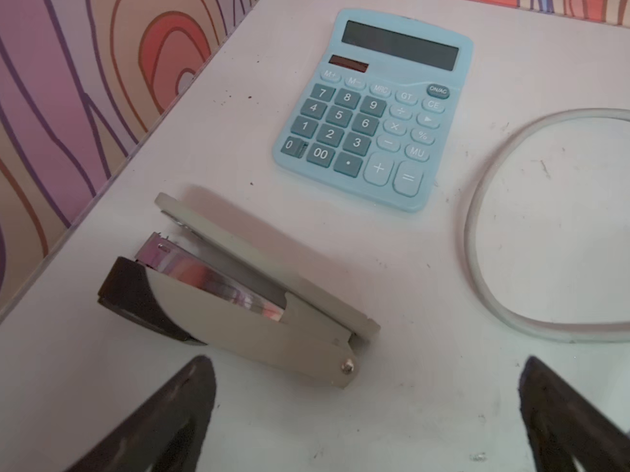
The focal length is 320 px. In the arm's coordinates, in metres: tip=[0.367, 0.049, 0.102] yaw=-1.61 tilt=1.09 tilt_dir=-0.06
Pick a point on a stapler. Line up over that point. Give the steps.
Stapler: at (243, 288)
Where the gripper would land: (356, 403)
Gap right in the image: about -0.061 m
Gap up in the image: about 0.048 m
Image right, in the arm's axes = (cos(yaw), sin(yaw)) = (cos(-1.61), sin(-1.61)) = (-0.039, -0.999)
Image up, in the arm's axes = (-sin(yaw), cos(yaw)) = (0.999, -0.039)
Move = gap right * image right + gap up * image up = -0.061 * (-0.039, -0.999) + 0.048 * (0.999, -0.039) = (0.050, 0.059) m
New position = tip + move = (0.367, 0.049) + (0.050, 0.059) = (0.417, 0.108) m
Distance to move = sqrt(0.050^2 + 0.059^2) = 0.077 m
Lined up already (within 0.02 m)? 0.077 >= 0.02, so no
